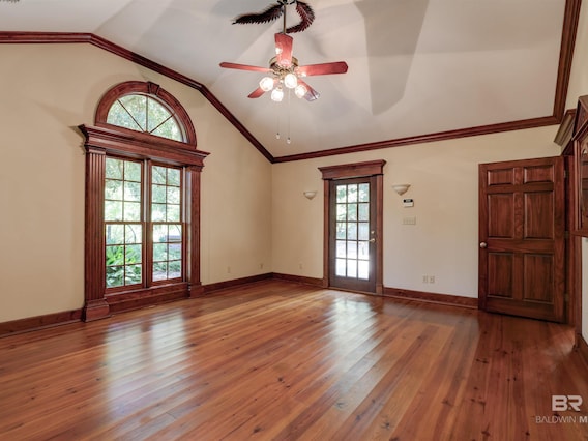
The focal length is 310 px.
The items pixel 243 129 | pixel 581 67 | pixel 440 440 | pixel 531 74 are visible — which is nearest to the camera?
pixel 440 440

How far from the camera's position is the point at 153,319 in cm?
392

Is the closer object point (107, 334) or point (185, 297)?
point (107, 334)

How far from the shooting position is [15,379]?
2396mm

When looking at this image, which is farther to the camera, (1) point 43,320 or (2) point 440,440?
(1) point 43,320

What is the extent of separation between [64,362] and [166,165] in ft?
10.0

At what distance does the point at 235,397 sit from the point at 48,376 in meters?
1.58

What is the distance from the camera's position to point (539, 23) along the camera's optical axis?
10.3 ft

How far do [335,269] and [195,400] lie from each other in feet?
13.3

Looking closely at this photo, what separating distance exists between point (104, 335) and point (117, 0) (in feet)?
11.6

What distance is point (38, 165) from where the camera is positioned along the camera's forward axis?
347 cm

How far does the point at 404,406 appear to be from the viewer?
6.86 feet

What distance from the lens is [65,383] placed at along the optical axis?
2.33 metres

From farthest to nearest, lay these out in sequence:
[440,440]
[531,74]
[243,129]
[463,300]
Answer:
[243,129], [463,300], [531,74], [440,440]

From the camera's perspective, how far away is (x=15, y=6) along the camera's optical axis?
2820 millimetres

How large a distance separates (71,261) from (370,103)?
456 centimetres

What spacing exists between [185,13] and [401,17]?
2413 millimetres

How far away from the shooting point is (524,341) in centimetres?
330

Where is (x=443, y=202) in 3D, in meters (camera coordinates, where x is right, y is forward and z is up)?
(2.29, 4.78, 0.28)

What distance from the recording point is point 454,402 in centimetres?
215

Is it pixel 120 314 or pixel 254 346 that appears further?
pixel 120 314

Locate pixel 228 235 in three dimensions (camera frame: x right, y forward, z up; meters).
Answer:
(-1.24, 5.78, -0.28)

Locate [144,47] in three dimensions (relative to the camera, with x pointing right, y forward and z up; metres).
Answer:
(-2.01, 4.12, 2.33)
